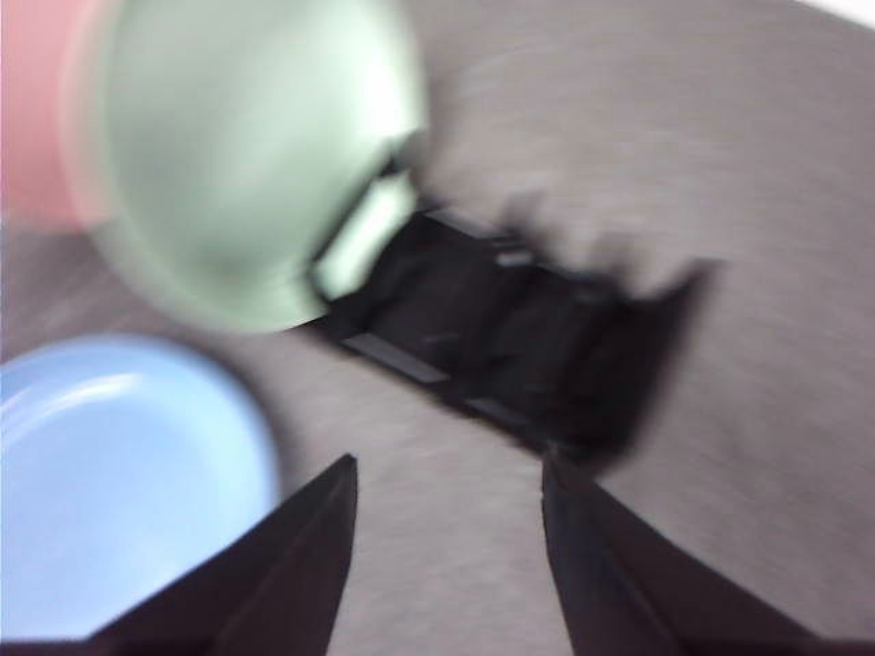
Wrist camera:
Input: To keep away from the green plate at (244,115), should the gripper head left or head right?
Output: right
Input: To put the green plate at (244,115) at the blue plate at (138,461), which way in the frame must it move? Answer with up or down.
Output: down
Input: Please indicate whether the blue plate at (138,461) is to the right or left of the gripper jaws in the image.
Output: left
